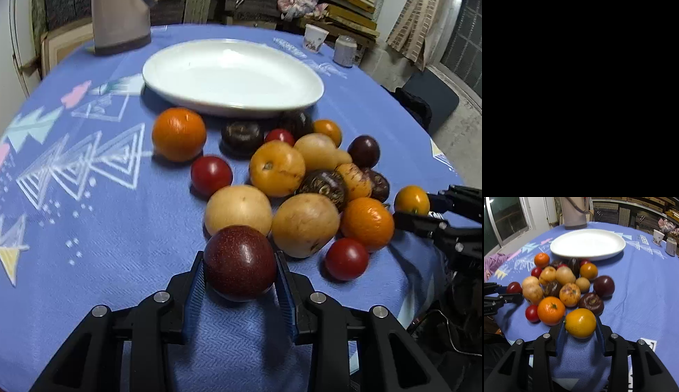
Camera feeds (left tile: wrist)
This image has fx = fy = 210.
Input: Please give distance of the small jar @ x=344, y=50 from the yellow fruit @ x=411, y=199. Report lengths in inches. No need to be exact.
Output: 21 in.
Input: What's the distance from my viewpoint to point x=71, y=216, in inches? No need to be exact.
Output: 5 in.
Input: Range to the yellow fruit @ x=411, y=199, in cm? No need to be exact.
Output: 14 cm.
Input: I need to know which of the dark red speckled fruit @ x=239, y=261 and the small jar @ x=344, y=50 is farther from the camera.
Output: The small jar.
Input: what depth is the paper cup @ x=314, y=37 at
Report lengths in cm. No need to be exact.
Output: 47 cm.
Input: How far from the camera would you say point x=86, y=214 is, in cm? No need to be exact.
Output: 14 cm.
